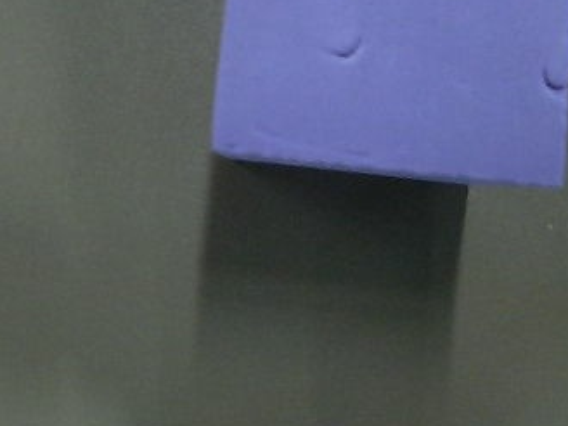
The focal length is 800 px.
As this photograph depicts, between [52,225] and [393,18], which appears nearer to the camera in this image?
[393,18]

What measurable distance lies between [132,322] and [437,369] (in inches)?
3.00

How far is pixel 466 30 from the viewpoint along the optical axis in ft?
0.455

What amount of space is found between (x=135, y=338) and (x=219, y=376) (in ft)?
0.074

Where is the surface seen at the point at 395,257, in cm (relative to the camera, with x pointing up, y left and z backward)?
(-1.1, -2.8, -20.1)

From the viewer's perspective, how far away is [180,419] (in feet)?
0.658

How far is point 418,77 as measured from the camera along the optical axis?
0.139 m

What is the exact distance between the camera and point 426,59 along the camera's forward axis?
139mm

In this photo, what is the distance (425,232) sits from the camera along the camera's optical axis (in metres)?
0.201

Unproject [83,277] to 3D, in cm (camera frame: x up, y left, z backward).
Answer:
(-1.6, 5.0, -19.8)

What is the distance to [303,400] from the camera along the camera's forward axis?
0.201 meters

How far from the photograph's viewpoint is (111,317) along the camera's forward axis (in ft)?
0.652

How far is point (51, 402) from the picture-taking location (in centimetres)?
19.9

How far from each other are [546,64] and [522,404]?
9.8 cm

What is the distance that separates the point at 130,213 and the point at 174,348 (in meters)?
0.035

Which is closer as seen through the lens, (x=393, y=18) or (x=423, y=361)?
(x=393, y=18)

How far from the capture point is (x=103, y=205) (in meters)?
0.197

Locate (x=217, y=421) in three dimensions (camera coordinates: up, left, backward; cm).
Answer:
(-5.1, 1.7, -20.1)

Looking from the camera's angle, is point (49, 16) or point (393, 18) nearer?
point (393, 18)

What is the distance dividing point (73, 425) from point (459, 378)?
0.096 meters
